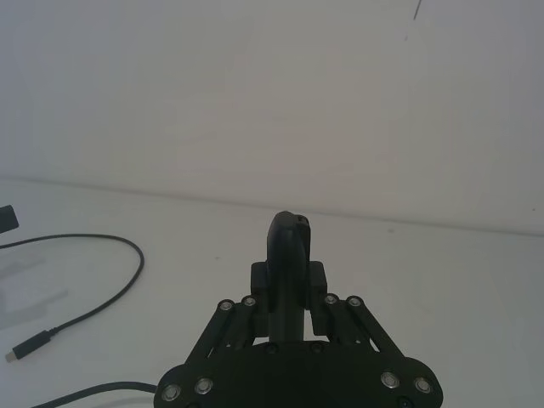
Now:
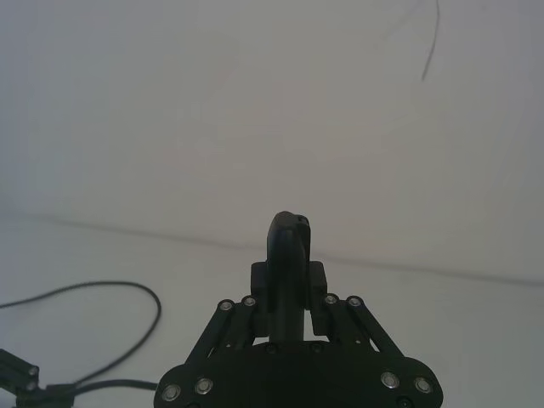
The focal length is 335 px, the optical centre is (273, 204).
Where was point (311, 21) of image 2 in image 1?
out of view
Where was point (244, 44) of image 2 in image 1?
out of view
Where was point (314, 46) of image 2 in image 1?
out of view
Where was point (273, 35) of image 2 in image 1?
out of view
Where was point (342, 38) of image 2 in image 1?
out of view
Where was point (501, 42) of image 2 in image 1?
out of view
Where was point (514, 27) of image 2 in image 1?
out of view
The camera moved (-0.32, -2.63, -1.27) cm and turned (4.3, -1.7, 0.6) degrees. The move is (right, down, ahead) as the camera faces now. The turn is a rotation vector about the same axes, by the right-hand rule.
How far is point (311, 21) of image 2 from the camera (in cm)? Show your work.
Match in image 1: out of view, so can't triangulate
Estimated depth ≈ 32.9 cm
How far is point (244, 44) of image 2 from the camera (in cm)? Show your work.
Match in image 1: out of view, so can't triangulate
Estimated depth ≈ 34.8 cm
